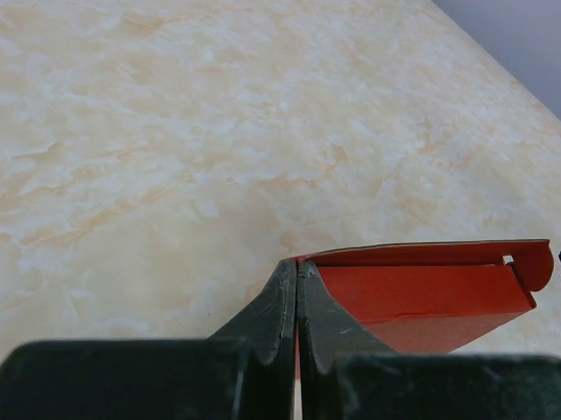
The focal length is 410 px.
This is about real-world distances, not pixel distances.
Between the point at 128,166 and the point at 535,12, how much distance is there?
26.80 inches

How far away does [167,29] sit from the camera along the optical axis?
372 mm

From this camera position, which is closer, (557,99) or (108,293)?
(108,293)

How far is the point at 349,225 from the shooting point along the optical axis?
296 mm

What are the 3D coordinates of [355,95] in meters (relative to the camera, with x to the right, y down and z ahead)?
(0.076, -0.117, 0.413)

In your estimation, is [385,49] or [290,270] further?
[385,49]

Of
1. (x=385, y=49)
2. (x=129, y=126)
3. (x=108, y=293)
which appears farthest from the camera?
(x=385, y=49)

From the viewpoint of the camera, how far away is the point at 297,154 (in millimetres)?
325

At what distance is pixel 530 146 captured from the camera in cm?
48.3

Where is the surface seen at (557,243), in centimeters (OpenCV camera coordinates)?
(26.3, 3.2, 37.2)

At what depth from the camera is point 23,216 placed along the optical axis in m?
0.219

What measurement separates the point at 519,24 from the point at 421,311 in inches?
26.90

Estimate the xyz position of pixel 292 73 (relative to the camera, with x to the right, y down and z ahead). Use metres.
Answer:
(0.012, -0.133, 0.398)

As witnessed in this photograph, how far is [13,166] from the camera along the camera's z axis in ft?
0.771

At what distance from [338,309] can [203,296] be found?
0.141 m

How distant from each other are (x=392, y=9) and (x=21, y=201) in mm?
578

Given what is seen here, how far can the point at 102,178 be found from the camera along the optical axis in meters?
0.250

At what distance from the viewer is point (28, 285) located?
19.8 centimetres

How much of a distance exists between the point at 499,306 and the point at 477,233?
17.7 centimetres

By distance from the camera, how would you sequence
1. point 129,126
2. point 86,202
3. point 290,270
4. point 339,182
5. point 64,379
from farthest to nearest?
point 339,182 → point 129,126 → point 86,202 → point 290,270 → point 64,379

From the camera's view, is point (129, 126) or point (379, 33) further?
point (379, 33)

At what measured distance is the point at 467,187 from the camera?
14.91 inches

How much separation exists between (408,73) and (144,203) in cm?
37.4
